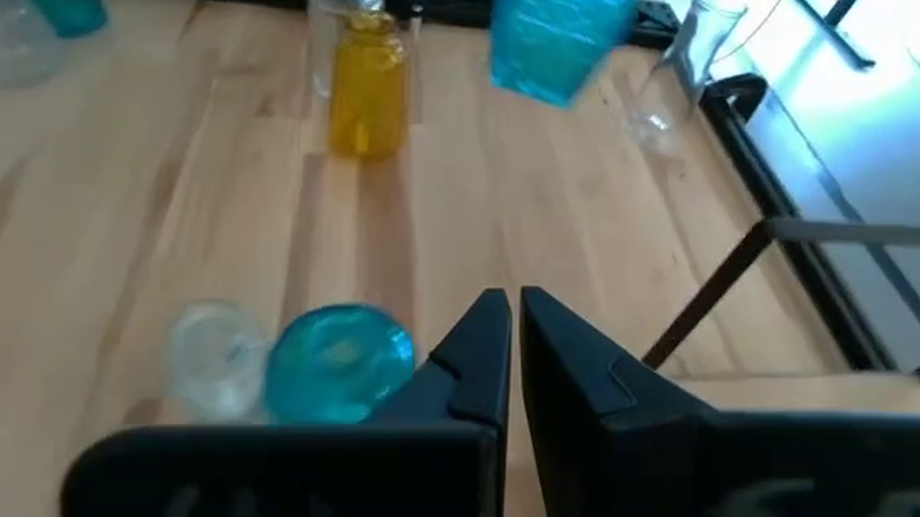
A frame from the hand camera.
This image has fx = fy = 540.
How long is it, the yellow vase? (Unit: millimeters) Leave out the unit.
113
